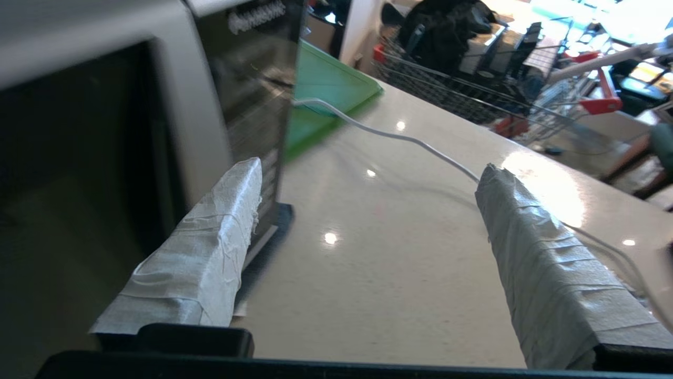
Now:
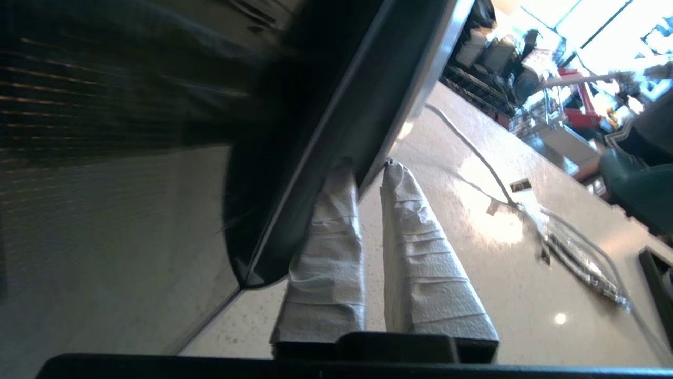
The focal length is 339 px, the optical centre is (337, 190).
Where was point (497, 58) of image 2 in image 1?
[501, 59]
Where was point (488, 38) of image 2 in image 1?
[487, 44]
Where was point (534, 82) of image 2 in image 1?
[541, 79]
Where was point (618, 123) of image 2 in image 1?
[669, 91]
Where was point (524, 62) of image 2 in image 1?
[526, 62]
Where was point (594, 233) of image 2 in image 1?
[610, 231]
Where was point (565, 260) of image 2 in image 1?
hidden
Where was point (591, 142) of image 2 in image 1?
[642, 116]
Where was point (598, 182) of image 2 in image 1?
[650, 162]
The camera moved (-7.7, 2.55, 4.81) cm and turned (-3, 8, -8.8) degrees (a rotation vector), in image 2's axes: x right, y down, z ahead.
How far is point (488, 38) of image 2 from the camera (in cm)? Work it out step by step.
Same point in image 1: (487, 44)
Lens distortion: small
Without the rotation = (487, 44) rotated by (3, -8, 8.8) degrees = (457, 52)
Shift in x = 457 - 488 = -31 px
Pixels from centre = 457 - 337 = 120 px
Depth = (focal length * move right - pixels from centre * move ahead) / shift = (339 * (-7.7) - 120 * 4.81) / (-31) = (-2610.3 - 577.2) / (-31) = -3187.5 / (-31) = 102.8 cm
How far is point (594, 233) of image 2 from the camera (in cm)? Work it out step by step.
Same point in image 1: (610, 231)
Lens distortion: small
Without the rotation = (610, 231) rotated by (3, -8, 8.8) degrees = (531, 244)
Shift in x = 531 - 594 = -63 px
Pixels from centre = 531 - 337 = 194 px
Depth = (focal length * move right - pixels from centre * move ahead) / shift = (339 * (-7.7) - 194 * 4.81) / (-63) = (-2610.3 - 933.14) / (-63) = -3543.44 / (-63) = 56.2 cm
